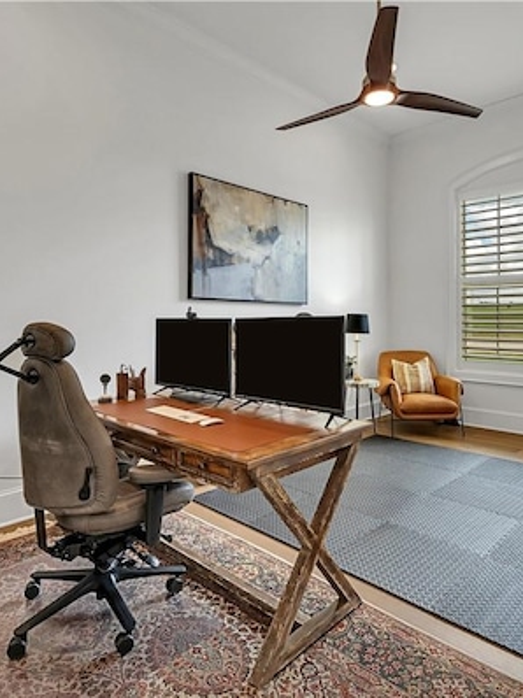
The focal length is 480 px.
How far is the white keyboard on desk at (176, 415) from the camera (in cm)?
234.6
